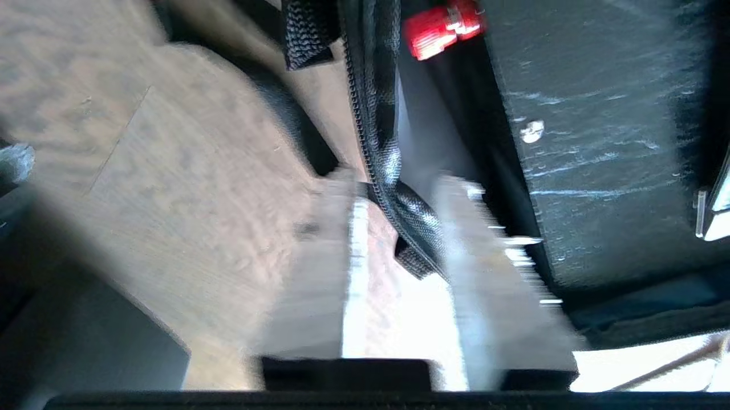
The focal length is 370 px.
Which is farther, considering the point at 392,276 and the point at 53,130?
the point at 392,276

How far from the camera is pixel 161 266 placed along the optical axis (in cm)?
37.5

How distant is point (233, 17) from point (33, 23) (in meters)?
0.13

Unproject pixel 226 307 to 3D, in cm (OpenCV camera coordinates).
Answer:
(-16.0, 11.5, 42.0)

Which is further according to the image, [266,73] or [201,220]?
[201,220]

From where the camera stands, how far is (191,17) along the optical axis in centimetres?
23.9

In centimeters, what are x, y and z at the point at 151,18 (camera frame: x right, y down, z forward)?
(-13.9, -12.2, 23.8)

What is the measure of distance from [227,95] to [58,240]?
231mm

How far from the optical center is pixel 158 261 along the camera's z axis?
370mm

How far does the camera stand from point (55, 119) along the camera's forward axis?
27.5 cm

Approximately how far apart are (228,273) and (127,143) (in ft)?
0.52

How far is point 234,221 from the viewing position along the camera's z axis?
342 millimetres

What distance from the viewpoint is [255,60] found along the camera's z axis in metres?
0.26

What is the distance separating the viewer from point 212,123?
283 mm

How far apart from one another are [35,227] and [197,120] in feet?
0.65

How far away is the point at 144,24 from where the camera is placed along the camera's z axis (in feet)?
0.79

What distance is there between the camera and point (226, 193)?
0.32 meters

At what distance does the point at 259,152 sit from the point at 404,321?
0.28 meters

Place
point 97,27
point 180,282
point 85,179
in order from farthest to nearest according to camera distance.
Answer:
1. point 180,282
2. point 85,179
3. point 97,27

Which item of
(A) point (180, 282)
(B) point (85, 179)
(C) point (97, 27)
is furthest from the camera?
(A) point (180, 282)

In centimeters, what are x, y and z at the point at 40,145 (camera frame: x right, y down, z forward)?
(-25.6, -4.8, 28.7)

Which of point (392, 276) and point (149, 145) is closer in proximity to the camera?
point (149, 145)

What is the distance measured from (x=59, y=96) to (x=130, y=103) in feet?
0.16
